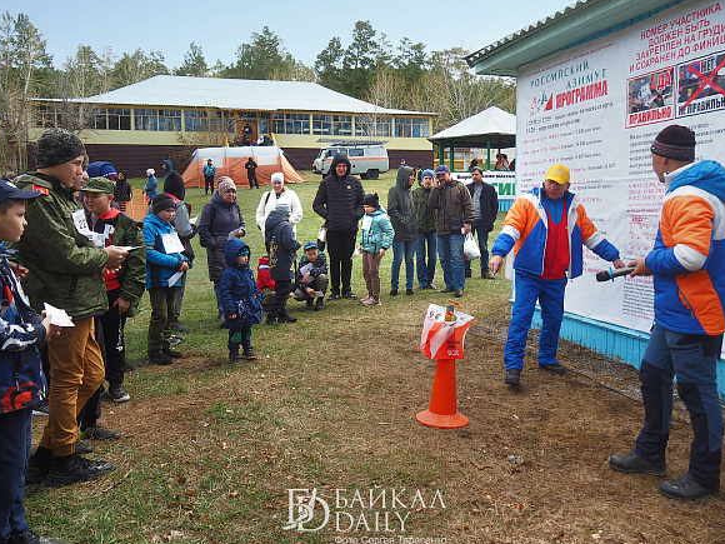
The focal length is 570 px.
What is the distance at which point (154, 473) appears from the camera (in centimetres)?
381

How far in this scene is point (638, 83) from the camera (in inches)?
230

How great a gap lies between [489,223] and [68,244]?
32.0ft

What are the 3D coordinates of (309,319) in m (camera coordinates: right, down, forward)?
(-0.78, 0.70, 8.49)

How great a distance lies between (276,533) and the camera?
3.18 metres

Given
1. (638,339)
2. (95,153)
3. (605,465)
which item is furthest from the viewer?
(95,153)

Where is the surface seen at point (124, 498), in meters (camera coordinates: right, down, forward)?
(-1.45, 1.38, 3.50)

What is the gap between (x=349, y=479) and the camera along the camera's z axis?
376 cm

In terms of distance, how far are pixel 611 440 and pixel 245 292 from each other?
3.76m

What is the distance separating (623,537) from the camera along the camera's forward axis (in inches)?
123

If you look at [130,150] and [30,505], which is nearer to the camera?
[30,505]

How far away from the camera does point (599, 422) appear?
15.5 feet

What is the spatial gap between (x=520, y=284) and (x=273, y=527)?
3519 mm

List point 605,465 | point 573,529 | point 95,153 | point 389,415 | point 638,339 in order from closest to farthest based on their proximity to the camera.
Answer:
point 573,529
point 605,465
point 389,415
point 638,339
point 95,153

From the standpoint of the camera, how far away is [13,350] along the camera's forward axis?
261 centimetres

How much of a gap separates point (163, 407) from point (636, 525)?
3744 millimetres

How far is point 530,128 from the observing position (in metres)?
7.73

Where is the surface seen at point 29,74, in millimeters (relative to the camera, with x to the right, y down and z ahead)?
(-22152, -13136, 38192)

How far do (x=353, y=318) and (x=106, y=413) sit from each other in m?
4.17

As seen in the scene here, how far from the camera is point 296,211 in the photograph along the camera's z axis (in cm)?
936

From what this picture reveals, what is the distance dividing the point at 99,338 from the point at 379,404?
2372mm

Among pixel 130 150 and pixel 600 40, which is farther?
pixel 130 150

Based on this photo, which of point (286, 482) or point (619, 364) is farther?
point (619, 364)
